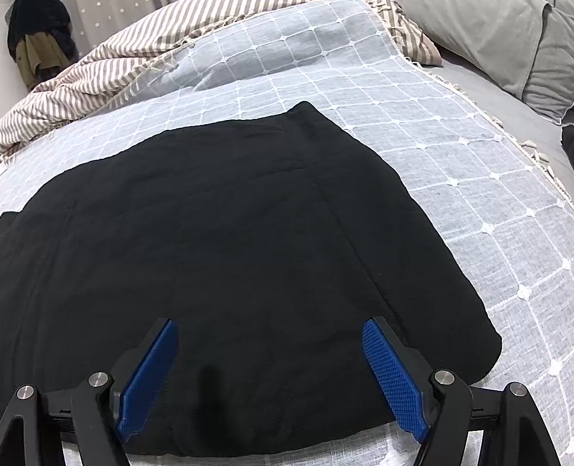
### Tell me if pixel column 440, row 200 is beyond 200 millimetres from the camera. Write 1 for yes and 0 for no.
1

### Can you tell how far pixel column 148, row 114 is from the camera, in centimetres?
55.4 centimetres

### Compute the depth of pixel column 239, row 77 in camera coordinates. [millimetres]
595 millimetres

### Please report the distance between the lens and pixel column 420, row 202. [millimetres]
255 millimetres

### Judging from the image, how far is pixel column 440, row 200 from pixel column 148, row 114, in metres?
0.605 metres

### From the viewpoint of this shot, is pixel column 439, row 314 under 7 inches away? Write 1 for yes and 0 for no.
1

